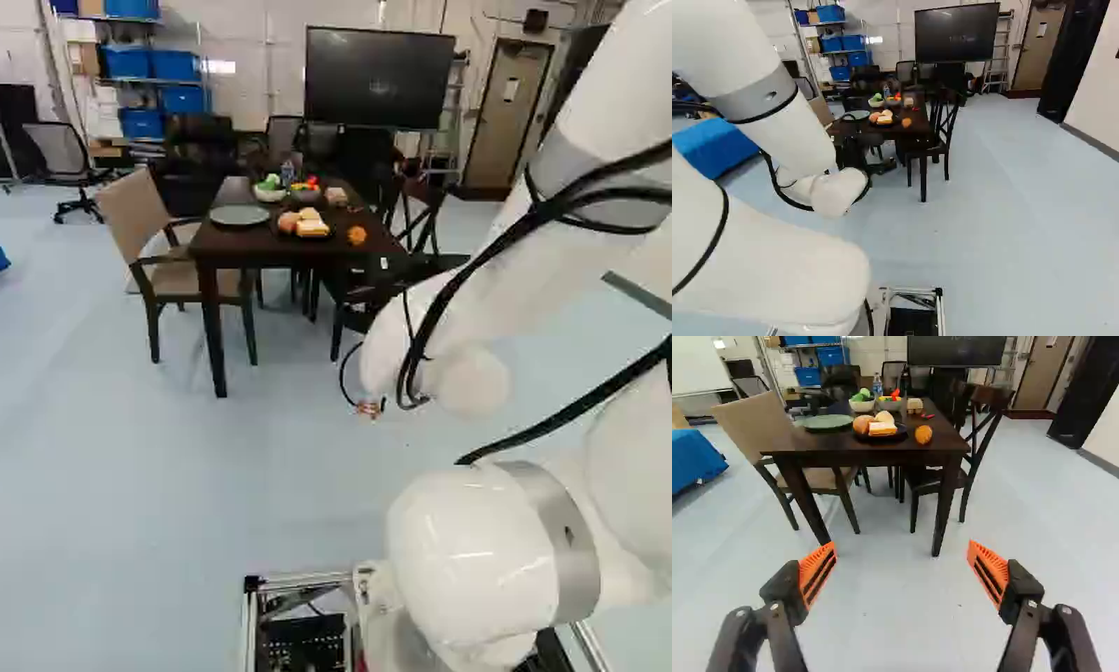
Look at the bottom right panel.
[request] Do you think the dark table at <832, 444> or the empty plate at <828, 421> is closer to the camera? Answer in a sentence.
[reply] Between the empty plate at <828, 421> and the dark table at <832, 444>, the nearer to the camera turns out to be the dark table.
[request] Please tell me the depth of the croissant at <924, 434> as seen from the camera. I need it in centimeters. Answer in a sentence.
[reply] Looking through the camera, the croissant at <924, 434> is about 65.0 centimeters away.
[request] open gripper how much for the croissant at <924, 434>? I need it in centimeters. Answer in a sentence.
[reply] A gripper closing on the croissant at <924, 434> needs an opening of about 6.9 centimeters.
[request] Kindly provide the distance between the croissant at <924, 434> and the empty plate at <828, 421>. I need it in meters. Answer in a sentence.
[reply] The croissant at <924, 434> and the empty plate at <828, 421> sit about 0.542 meters from each other.
